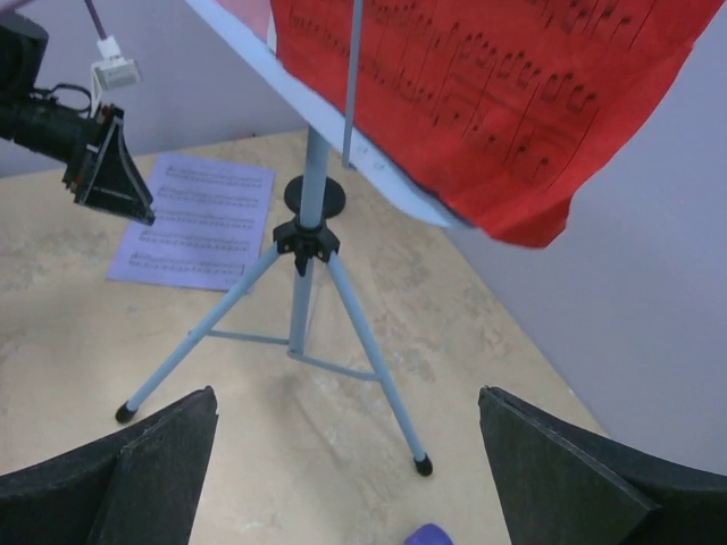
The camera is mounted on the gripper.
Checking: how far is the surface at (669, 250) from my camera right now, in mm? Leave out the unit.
542
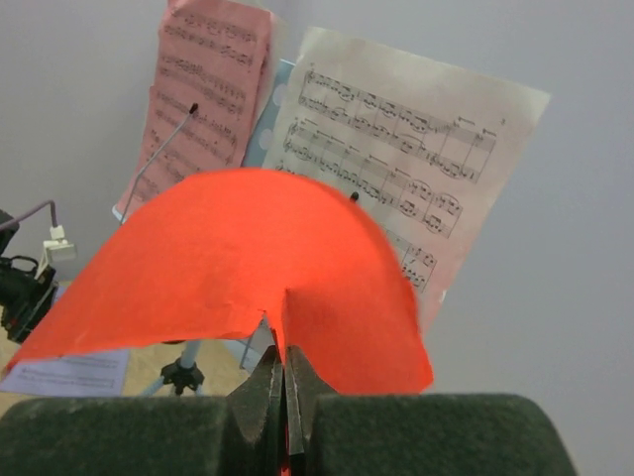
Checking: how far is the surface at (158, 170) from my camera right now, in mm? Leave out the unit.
535
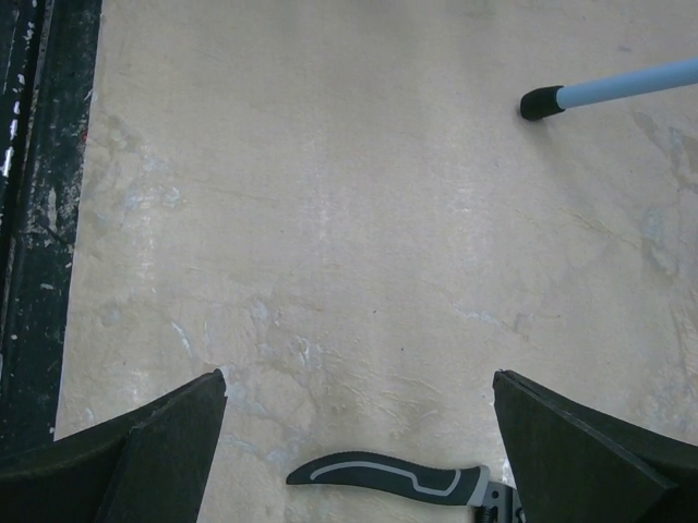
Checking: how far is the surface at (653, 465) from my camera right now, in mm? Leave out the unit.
66
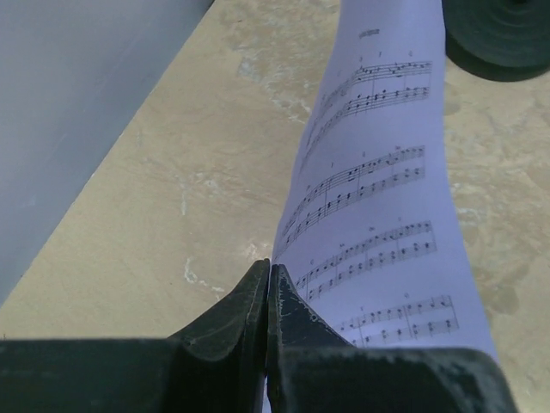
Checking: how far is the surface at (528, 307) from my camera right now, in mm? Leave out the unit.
237
